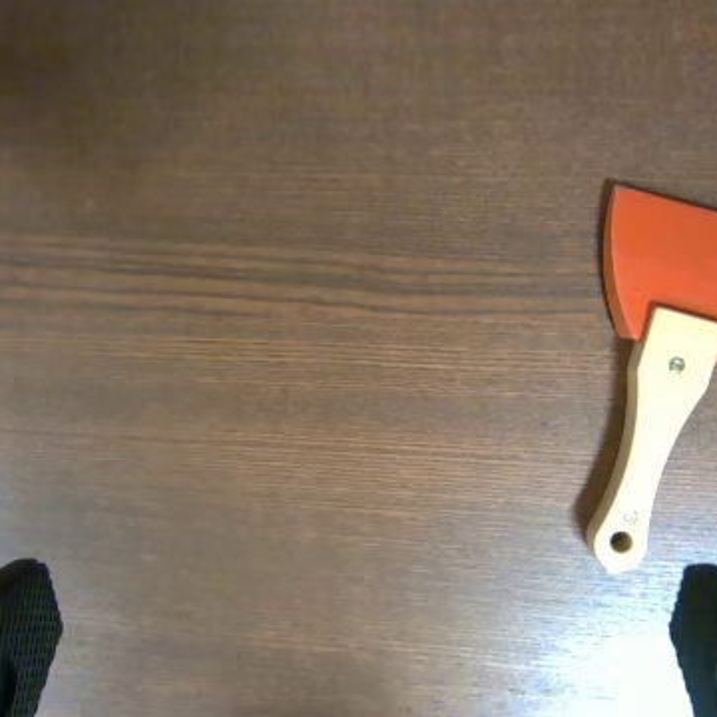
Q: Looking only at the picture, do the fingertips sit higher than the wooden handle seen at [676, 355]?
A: No.
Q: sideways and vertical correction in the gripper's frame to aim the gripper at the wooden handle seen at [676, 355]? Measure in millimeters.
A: Move the gripper 149 mm to the right and 55 mm down.
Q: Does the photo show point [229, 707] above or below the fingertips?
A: Point [229, 707] appears below the fingertips in the photo.
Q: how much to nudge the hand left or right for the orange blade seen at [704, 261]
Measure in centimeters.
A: 16 cm to the right, more or less.
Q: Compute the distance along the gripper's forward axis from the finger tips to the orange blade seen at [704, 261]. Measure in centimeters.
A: About 23 cm along the axis.
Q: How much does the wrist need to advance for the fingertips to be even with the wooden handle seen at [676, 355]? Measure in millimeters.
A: 207 mm forward.
